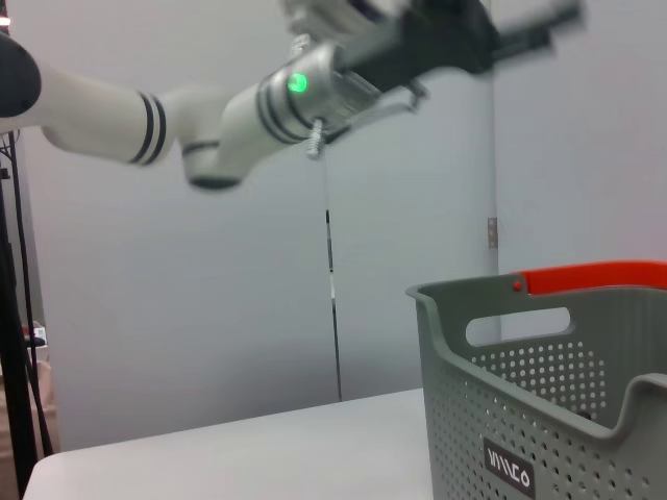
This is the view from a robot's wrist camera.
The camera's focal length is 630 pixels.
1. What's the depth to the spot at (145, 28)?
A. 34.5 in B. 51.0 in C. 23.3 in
A.
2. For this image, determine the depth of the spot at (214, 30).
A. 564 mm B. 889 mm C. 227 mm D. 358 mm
B.
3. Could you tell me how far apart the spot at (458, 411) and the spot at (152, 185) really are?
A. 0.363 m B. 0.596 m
B.
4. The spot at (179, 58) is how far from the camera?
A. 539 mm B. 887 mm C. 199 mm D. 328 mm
B.
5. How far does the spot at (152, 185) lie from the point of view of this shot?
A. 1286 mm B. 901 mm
B.
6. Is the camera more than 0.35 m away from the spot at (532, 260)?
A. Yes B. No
A.
